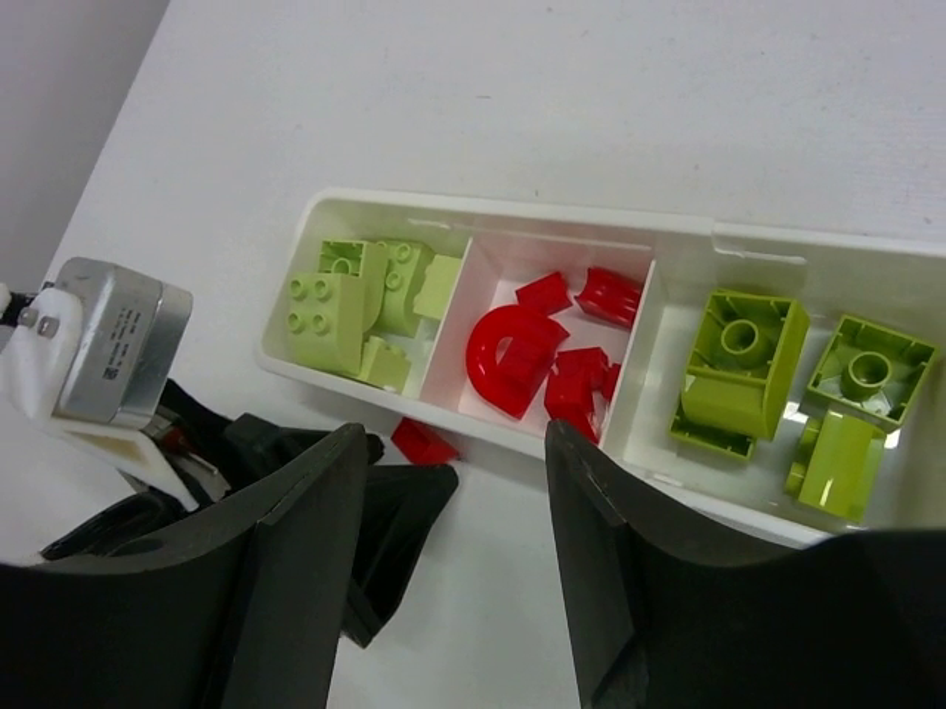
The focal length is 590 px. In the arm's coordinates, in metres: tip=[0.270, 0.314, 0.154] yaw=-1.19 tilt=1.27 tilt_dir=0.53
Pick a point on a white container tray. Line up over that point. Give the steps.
White container tray: at (889, 281)
Spot straight below the gripper: (593, 495)
Gap right in the image ≈ 0.117 m
Gap up in the image ≈ 0.056 m
Image right, in the arm's axes = (cos(yaw), sin(yaw)) = (cos(-1.19), sin(-1.19)) = (0.372, -0.928)
Image up, in the arm's axes = (-sin(yaw), cos(yaw)) = (0.928, 0.372)
Move = gap right × image right + gap up × image up = 0.117 × (0.372, -0.928) + 0.056 × (0.928, 0.372) = (0.095, -0.088) m
Goal = tip + move = (0.270, 0.314) + (0.095, -0.088) = (0.365, 0.226) m
Length of the move = √(0.095² + (-0.088)²) = 0.129 m
Already lined up (within 0.02 m)? 0.129 ≥ 0.02, so no
